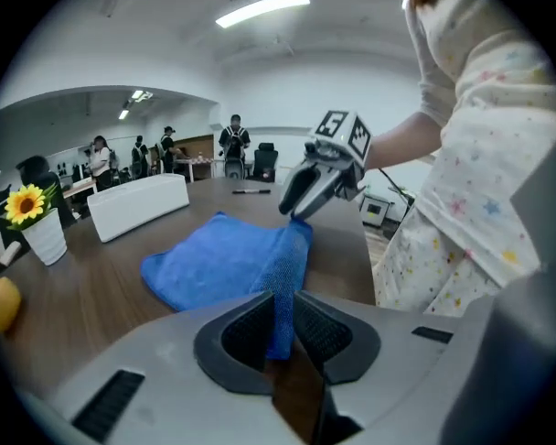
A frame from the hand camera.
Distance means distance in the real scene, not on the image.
The direct distance between pixel (x=342, y=264) and pixel (x=203, y=259) works out to 21cm.
The direct distance between pixel (x=345, y=168) and pixel (x=187, y=222) works out to 33cm.
The direct distance between pixel (x=254, y=166) and pixel (x=263, y=113) works out to 111cm.
